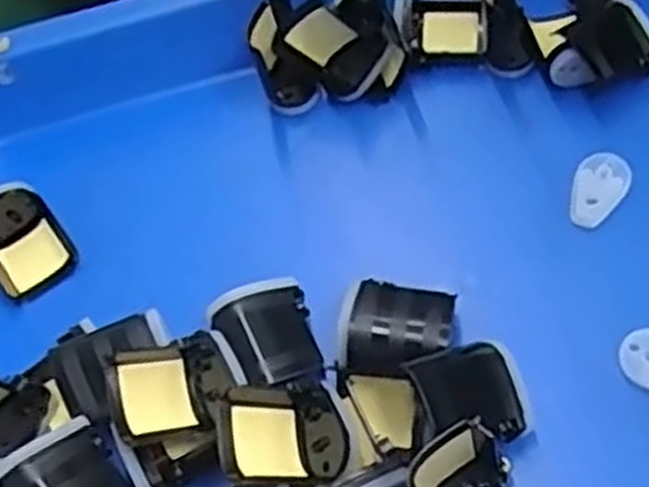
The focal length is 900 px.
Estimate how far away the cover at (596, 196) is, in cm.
36.9
